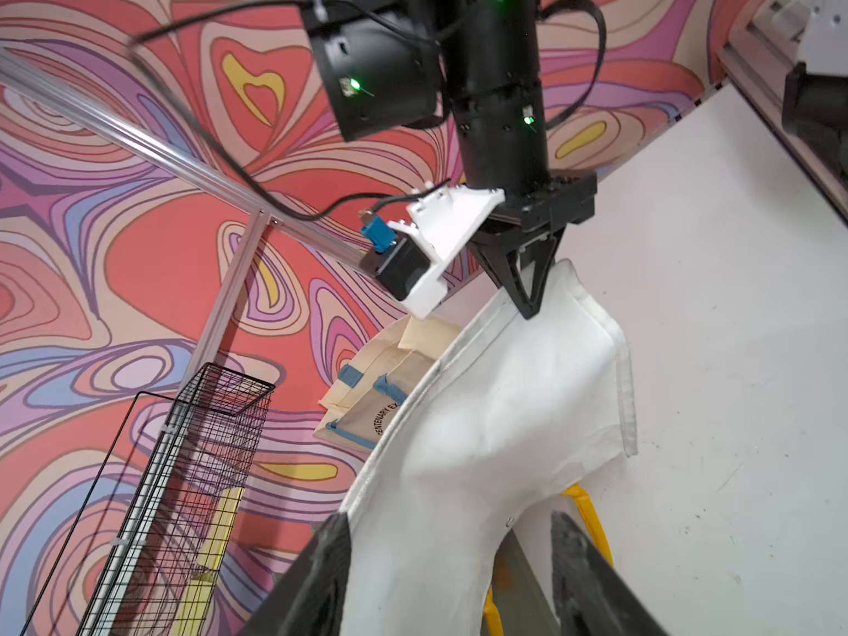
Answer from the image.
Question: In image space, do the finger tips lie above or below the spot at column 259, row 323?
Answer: below

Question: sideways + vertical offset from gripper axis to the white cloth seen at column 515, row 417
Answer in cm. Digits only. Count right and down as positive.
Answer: 5.5, 10.5

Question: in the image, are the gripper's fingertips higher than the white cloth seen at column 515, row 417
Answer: no

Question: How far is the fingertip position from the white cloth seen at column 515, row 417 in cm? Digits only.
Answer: 20.6

